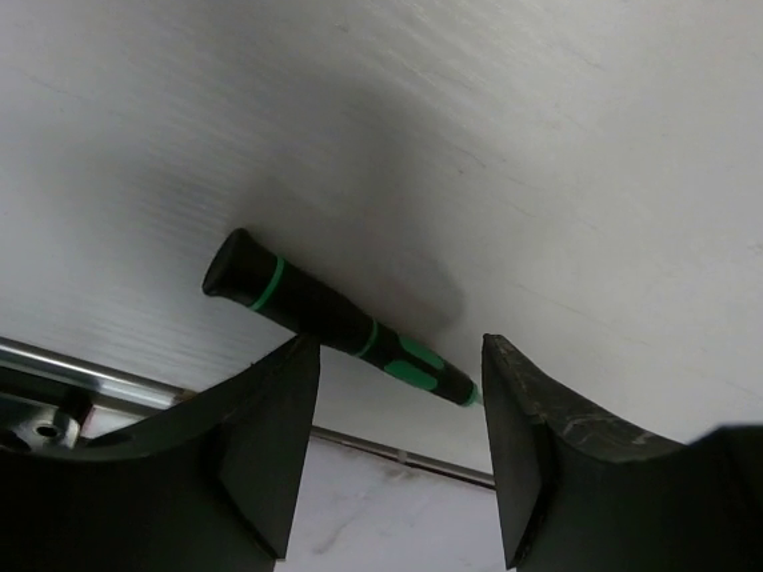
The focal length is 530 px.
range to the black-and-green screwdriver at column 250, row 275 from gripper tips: 2 in
